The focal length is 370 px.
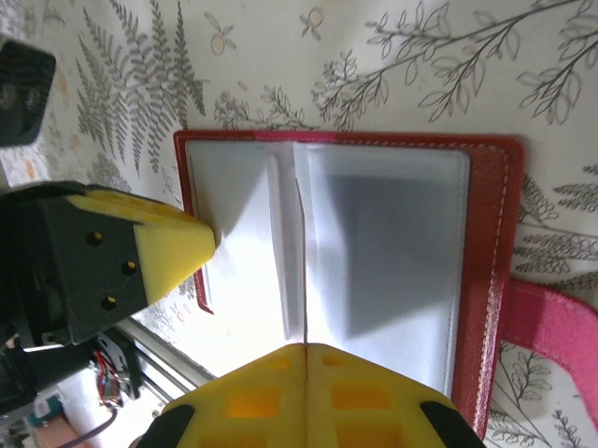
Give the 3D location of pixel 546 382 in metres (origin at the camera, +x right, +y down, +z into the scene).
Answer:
(0.074, 0.048, 0.109)

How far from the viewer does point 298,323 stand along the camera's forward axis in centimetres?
16.5

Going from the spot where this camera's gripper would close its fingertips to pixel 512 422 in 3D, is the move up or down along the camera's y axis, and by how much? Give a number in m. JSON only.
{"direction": "down", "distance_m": 0.031}

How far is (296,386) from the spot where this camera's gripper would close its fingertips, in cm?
2.5

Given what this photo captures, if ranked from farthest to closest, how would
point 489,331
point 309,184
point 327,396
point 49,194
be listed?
1. point 49,194
2. point 309,184
3. point 489,331
4. point 327,396

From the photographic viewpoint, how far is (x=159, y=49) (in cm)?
18.0

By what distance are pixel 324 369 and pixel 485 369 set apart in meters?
0.07

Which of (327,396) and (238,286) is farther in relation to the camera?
(238,286)

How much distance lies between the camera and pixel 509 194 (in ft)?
0.32

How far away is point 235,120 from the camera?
161 millimetres

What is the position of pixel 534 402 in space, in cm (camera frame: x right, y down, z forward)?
(7.3, 5.6, 11.3)

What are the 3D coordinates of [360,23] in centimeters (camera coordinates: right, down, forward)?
(1.8, -6.2, 11.2)

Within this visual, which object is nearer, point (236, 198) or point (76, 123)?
point (236, 198)

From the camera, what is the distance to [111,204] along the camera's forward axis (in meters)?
0.16

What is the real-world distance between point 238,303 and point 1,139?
129 millimetres

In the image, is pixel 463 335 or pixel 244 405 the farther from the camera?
pixel 463 335

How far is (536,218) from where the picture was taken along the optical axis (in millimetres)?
98

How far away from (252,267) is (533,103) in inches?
5.14

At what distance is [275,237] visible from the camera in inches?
6.15

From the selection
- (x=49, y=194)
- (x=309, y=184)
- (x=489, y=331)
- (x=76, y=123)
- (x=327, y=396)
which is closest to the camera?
(x=327, y=396)

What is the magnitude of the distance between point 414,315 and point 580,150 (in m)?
0.07

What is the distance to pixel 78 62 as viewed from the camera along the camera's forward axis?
0.24 metres

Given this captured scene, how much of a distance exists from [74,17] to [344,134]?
21.0 centimetres

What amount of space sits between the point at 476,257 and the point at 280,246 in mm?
77

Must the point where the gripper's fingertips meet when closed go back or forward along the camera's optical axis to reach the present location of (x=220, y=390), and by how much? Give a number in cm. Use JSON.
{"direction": "back", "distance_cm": 2.5}

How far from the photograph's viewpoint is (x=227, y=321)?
215 millimetres

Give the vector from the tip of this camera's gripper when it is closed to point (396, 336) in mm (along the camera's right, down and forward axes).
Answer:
(33, 5, 39)
